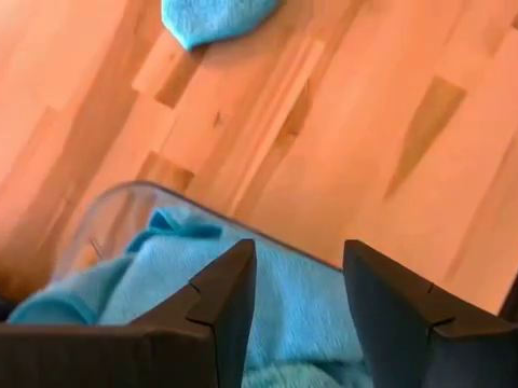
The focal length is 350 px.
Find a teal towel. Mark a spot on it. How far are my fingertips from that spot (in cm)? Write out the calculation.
Where the fingertips would meet: pixel (304, 258), depth ≈ 11.0 cm
Teal towel: pixel (201, 22), depth ≈ 28.9 cm
Forward = object depth - fingertip depth = 28.9 - 11.0 = 17.9 cm
Right of the fingertips ≈ -6.9 cm
Down from the fingertips ≈ -16.5 cm
Straight-line distance = sqrt(forward^2 + right^2 + down^2) = sqrt(17.9^2 + (-6.9)^2 + (-16.5)^2) = 25.3 cm
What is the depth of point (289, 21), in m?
0.304
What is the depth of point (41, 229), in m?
0.295
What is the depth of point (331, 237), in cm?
29.0
